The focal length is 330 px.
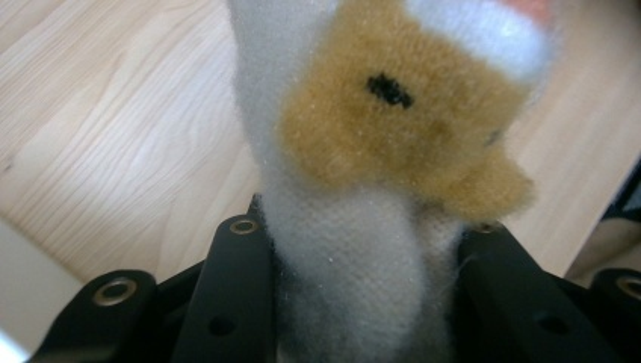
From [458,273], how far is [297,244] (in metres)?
0.035

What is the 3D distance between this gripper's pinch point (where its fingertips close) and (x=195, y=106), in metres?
0.163

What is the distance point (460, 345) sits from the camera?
0.068 m

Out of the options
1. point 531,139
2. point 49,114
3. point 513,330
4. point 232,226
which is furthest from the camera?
point 531,139

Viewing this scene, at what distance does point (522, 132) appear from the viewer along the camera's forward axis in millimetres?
258

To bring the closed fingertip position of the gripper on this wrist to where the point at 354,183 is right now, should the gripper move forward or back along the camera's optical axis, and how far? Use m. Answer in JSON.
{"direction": "back", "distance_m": 0.045}

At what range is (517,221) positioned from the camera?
9.85 inches

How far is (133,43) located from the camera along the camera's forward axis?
0.229 m

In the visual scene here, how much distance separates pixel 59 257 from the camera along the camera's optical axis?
0.688 ft

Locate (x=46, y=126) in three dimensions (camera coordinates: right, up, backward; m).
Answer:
(-0.183, 0.037, -0.217)

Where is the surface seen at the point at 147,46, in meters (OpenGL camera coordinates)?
(-0.123, 0.096, -0.230)

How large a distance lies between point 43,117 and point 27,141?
0.018 m

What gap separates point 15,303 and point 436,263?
258 mm

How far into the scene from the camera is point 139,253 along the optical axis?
0.216 metres

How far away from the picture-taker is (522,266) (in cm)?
6.4

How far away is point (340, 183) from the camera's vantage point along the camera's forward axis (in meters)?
0.066

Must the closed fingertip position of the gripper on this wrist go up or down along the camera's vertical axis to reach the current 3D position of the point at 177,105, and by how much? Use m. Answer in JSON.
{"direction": "up", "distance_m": 0.056}

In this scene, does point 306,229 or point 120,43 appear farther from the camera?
point 120,43

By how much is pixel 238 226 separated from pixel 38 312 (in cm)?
21.0

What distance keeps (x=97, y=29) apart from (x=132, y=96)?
2.11 inches

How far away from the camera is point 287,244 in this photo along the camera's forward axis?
0.071m

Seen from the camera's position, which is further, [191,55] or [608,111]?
[608,111]

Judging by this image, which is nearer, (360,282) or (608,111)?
(360,282)

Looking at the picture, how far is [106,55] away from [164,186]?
0.101 meters

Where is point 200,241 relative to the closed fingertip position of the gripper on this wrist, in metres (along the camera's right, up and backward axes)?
(-0.091, -0.038, -0.110)

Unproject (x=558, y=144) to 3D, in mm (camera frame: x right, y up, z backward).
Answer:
(191, 30, -261)

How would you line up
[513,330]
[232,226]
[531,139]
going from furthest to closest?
[531,139] > [232,226] > [513,330]
